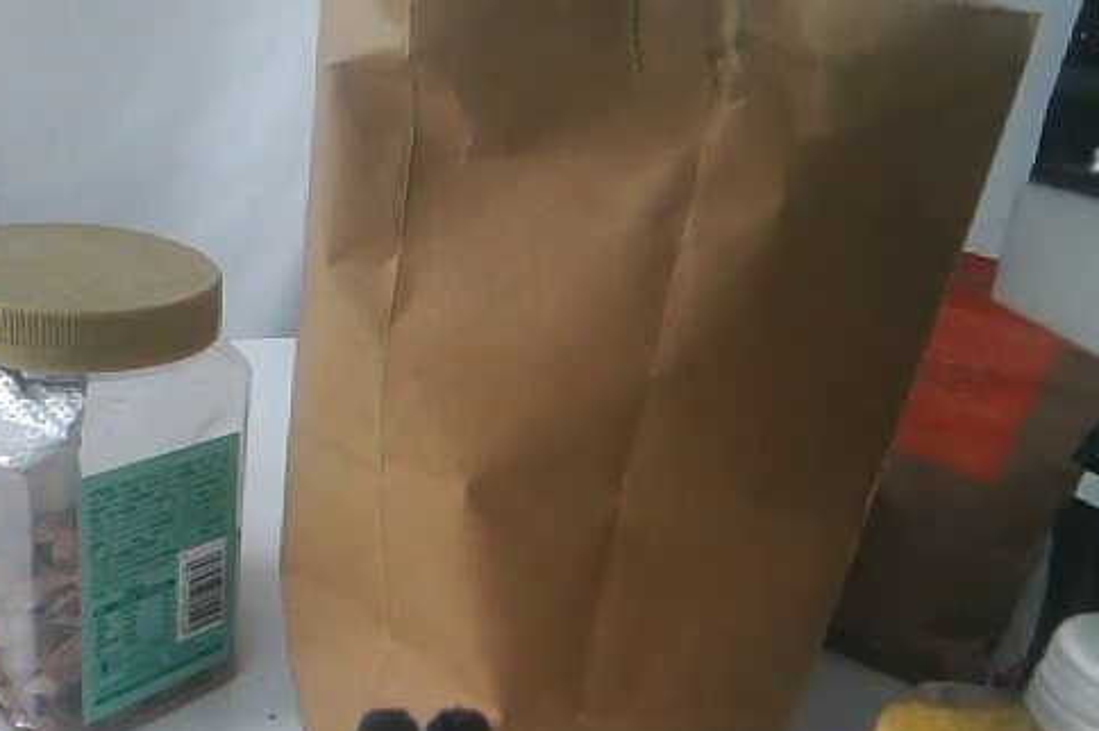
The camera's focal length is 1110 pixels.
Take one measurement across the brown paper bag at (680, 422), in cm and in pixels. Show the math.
Real size ≈ 16.5 cm
Opposite edges: (295, 394), (888, 438)
Apparent size = sqrt((888 - 295)^2 + (438 - 394)^2) = 595 px
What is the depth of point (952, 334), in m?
0.462
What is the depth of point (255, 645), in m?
0.465
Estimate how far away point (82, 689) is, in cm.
38.1
